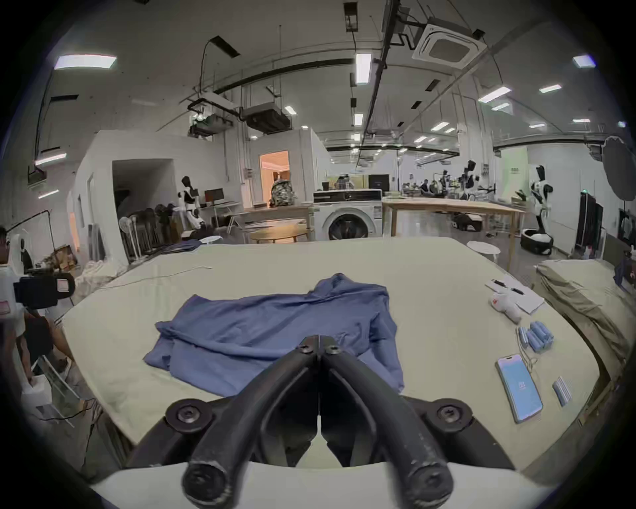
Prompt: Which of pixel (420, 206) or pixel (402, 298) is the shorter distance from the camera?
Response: Looks like pixel (402, 298).

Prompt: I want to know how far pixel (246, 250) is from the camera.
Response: Roughly 41.8 inches from the viewpoint.

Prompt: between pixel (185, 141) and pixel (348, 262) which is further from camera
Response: Pixel (185, 141) is farther.

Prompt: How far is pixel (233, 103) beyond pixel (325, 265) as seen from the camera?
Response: 105.2 inches, approximately.

